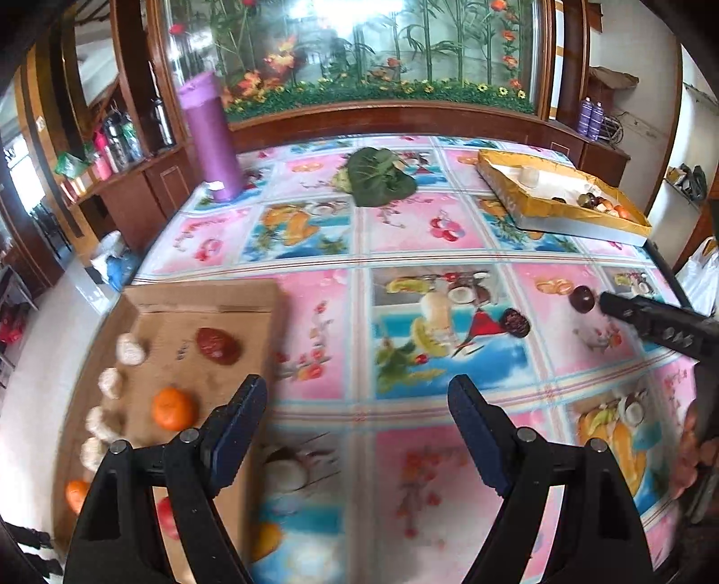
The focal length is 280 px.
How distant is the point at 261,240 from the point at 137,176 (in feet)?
4.17

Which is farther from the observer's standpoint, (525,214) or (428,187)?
(428,187)

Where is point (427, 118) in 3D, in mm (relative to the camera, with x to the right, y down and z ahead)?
(302, -809, 991)

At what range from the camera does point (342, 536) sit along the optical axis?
12.0cm

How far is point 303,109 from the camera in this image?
0.96 metres

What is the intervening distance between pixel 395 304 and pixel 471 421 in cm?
15.1

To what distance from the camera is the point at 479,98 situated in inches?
36.78

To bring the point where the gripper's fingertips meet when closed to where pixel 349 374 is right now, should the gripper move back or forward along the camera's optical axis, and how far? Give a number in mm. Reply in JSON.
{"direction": "forward", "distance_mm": 63}

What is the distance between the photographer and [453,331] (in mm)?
210

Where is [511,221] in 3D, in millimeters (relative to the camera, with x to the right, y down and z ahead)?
(195, -103, 303)

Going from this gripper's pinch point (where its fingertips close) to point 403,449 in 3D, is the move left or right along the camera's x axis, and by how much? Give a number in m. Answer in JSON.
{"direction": "right", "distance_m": 0.029}

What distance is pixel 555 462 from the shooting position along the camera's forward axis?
5.7cm

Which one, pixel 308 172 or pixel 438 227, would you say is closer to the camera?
pixel 438 227

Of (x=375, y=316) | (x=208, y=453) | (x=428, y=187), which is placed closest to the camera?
(x=208, y=453)

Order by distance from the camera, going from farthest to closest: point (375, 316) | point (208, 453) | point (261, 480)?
point (375, 316), point (261, 480), point (208, 453)

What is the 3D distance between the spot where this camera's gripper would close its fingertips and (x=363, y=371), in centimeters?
6.6

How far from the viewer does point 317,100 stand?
97.5 centimetres

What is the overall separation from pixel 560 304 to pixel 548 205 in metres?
0.12

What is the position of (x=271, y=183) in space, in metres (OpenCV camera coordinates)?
(-0.144, -0.198, 0.413)

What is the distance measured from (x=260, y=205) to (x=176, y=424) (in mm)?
314

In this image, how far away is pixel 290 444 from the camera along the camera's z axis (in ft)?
0.53

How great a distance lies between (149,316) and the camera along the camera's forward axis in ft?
0.78

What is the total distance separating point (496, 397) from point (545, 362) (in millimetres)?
57

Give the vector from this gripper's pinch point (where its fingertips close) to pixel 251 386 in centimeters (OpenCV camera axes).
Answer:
(-4.1, -0.2, -3.2)

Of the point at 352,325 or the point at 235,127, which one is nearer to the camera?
the point at 352,325

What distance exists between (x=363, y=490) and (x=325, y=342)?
114 mm

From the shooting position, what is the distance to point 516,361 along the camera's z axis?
0.19m
